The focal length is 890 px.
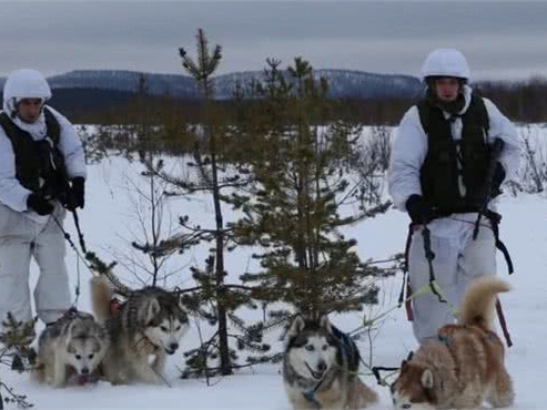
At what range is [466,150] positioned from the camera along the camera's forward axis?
624 centimetres

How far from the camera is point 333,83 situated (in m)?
7.85

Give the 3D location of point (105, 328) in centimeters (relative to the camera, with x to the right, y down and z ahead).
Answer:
(-133, 98, 705)

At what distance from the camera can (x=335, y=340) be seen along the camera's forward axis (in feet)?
18.8

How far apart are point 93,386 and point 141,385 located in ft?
1.19

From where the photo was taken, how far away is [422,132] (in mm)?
6268

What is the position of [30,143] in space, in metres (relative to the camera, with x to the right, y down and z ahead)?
(-1.97, -0.50, 7.21)

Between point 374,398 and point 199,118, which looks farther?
point 199,118

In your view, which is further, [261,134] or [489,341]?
[261,134]

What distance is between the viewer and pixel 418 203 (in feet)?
20.0

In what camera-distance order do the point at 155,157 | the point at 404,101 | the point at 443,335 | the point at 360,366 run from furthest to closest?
the point at 404,101, the point at 155,157, the point at 360,366, the point at 443,335

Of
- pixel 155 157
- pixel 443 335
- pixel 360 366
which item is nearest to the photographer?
pixel 443 335

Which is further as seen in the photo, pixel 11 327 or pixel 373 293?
pixel 373 293

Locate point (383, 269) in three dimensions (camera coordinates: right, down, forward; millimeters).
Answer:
(915, 541, 7390)

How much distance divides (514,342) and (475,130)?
2.61 m

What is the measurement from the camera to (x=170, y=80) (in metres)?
9.28

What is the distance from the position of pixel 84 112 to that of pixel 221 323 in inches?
1304

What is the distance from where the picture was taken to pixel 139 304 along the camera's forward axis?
23.1ft

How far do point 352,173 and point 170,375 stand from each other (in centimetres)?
1039

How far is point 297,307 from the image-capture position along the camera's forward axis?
283 inches

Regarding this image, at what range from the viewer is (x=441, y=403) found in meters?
5.10

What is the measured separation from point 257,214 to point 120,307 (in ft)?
4.47

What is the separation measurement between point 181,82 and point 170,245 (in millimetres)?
1539
